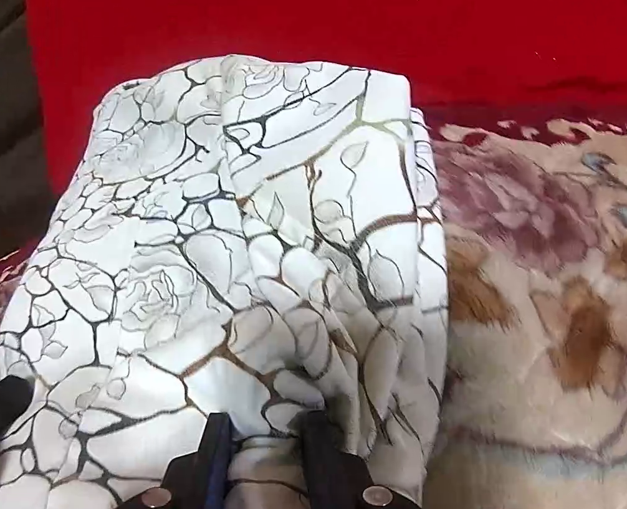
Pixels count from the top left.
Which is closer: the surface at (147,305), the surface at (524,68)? surface at (147,305)
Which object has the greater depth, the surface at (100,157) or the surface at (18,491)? surface at (100,157)
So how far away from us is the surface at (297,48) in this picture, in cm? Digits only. 36.5
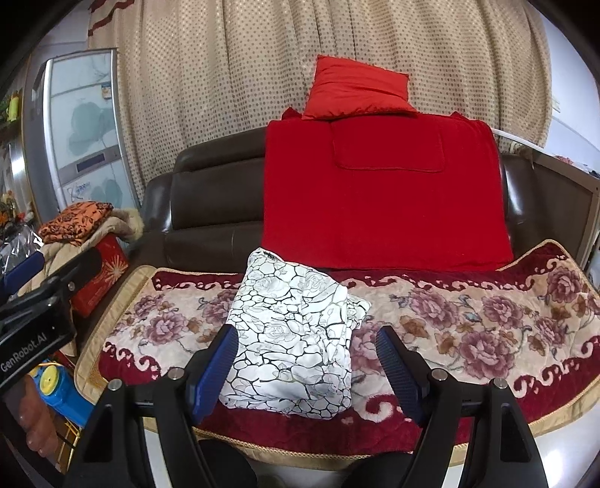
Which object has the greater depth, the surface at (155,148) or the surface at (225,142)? surface at (155,148)
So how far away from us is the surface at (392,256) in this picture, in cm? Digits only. 62.8
